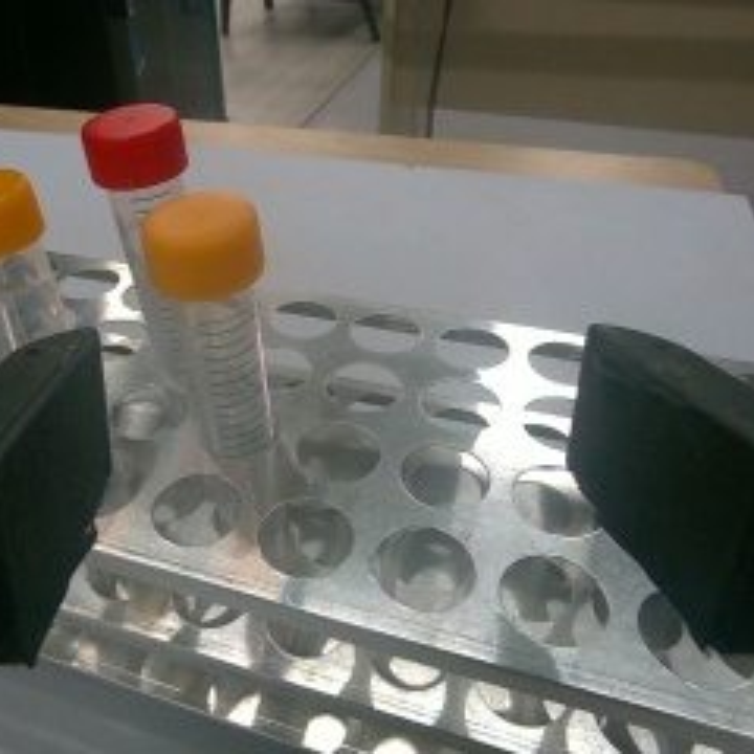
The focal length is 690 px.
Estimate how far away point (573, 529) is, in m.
0.132
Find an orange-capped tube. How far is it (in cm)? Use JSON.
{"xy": [202, 227], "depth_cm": 11.6}
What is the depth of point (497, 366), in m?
0.171
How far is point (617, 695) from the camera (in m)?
0.106
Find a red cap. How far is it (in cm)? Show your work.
Location: (133, 136)
Edge pixels: (89, 157), (180, 135)
Span in pixels = sqrt((180 - 89)**2 + (157 - 135)**2) = 94 px
Actual span ~ 1.9 cm
Distance from the camera = focal length * actual span / span in pixels = 690 * 1.9 / 94 = 13.9 cm
